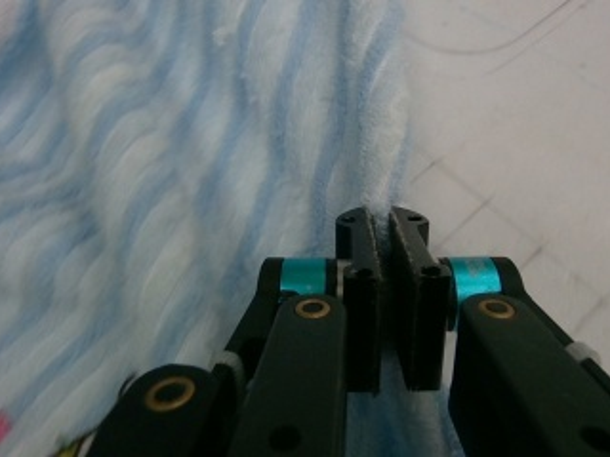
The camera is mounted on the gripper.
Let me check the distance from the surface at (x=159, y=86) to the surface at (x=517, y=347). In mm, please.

Around 134 mm.

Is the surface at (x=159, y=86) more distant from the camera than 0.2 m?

nope

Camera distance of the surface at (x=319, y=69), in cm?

I'd say 13.2 cm.

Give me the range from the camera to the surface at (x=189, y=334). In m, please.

It's about 0.097 m away.

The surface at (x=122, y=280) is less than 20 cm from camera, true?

yep

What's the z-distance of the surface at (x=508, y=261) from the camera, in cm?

Looks like 7.8 cm.

